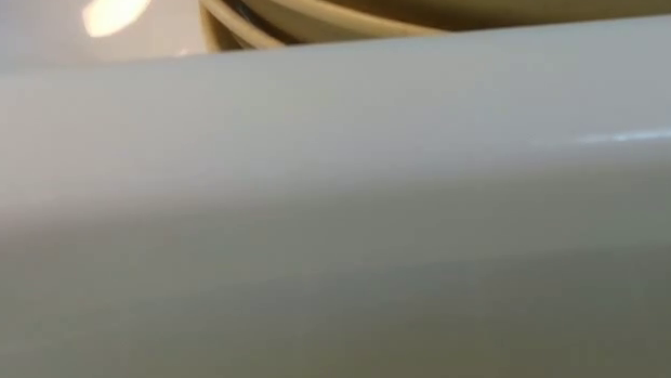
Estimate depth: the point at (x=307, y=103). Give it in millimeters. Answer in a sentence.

The point at (x=307, y=103) is at a depth of 139mm.

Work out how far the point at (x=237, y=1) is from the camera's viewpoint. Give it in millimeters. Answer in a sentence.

The image puts the point at (x=237, y=1) at a depth of 228mm.

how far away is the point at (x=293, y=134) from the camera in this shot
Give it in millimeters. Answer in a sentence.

The z-distance from the camera to the point at (x=293, y=134) is 137mm.

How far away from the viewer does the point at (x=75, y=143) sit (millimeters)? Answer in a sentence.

By my estimate, the point at (x=75, y=143) is 140mm from the camera.

